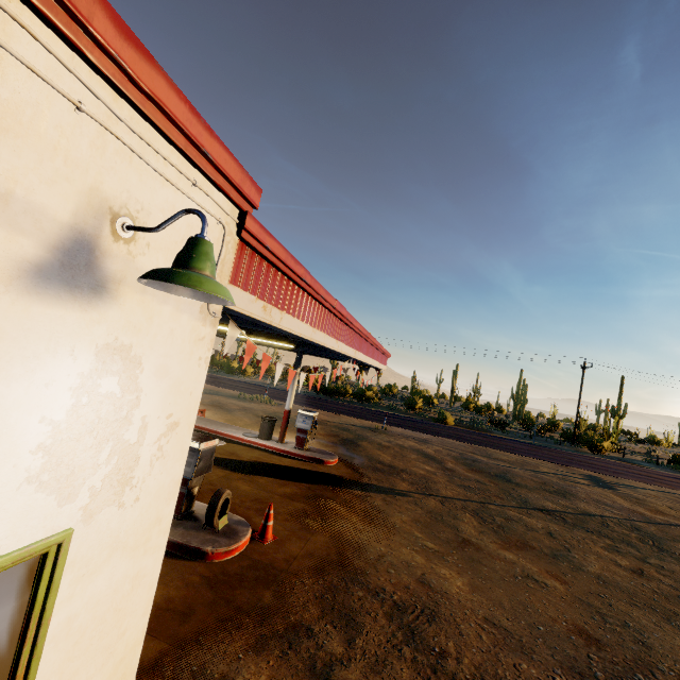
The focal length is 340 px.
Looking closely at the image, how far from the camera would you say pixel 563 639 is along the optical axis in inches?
223

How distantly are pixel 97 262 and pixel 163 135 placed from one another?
2.78ft

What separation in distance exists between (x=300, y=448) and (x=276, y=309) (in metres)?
10.8

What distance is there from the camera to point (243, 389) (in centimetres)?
2827

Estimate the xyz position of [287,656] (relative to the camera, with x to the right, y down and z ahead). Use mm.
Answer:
(-667, 4009, 4312)

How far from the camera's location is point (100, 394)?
1893 mm

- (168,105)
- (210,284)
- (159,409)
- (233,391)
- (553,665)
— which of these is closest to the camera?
(210,284)

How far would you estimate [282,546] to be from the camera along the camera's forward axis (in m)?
6.75

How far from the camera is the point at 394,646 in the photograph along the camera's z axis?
15.7 feet

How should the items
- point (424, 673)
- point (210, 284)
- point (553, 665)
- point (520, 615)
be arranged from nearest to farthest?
point (210, 284) → point (424, 673) → point (553, 665) → point (520, 615)

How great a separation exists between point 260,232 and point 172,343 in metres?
1.29

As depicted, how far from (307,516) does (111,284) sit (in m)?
8.00

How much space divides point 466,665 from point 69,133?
274 inches

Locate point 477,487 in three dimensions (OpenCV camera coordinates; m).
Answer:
(5.50, 5.88, 13.59)

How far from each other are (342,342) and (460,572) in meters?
5.45

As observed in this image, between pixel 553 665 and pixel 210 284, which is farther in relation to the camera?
pixel 553 665

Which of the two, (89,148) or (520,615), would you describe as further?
(520,615)

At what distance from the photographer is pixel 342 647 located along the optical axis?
15.0ft

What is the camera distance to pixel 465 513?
10.5 m

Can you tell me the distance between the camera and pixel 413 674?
4406 mm

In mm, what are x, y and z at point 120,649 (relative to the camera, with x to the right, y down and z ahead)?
(-1546, 2183, 2396)

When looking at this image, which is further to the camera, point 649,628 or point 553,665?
point 649,628

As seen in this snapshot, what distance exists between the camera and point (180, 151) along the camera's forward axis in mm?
2098
